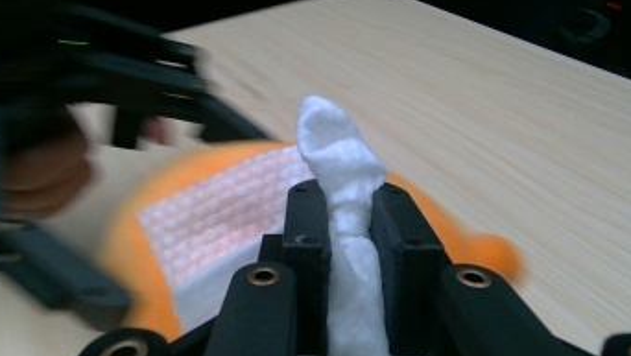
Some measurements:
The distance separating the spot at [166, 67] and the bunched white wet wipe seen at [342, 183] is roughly twelve centimetres.
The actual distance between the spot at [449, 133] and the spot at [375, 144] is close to seven centimetres.
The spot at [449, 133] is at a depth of thirty-five centimetres.
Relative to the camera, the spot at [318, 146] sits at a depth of eleven centimetres.
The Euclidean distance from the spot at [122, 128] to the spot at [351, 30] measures forty centimetres.
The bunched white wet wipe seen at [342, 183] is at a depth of ten centimetres.
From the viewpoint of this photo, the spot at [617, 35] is one hundred sixty-six centimetres away.
